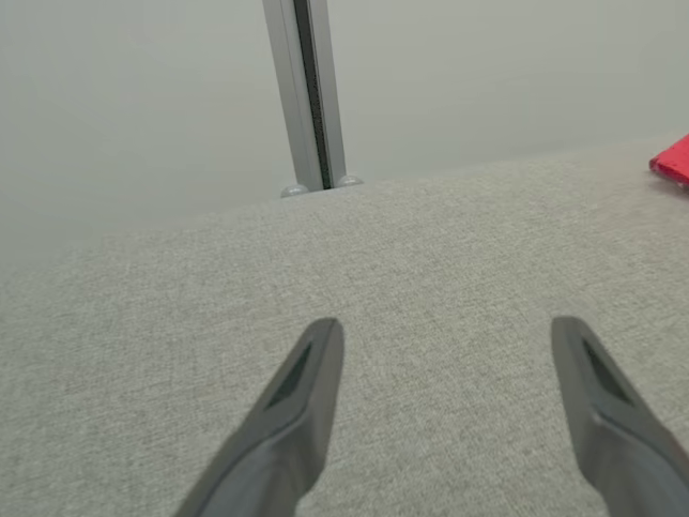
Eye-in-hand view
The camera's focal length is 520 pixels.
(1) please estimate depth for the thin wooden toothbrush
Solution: I can't spot any thin wooden toothbrush.
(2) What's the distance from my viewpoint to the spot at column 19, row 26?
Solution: Somewhere near 56.1 centimeters.
